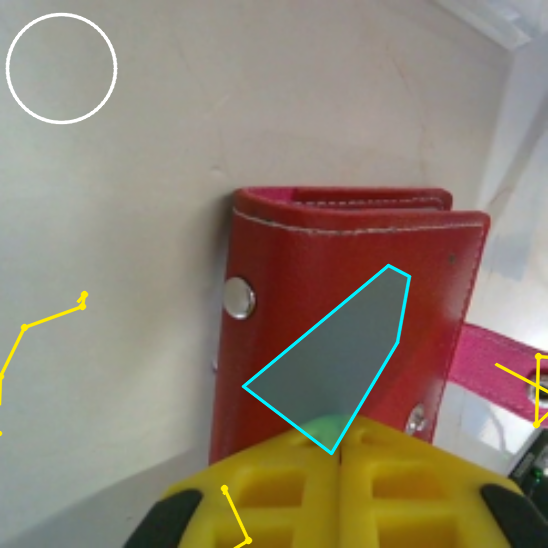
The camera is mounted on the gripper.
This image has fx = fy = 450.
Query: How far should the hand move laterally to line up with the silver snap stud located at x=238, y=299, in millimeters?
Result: Roughly 16 mm to the left.
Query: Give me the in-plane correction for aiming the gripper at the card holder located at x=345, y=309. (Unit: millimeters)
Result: 0 mm to the right and 31 mm up, roughly.
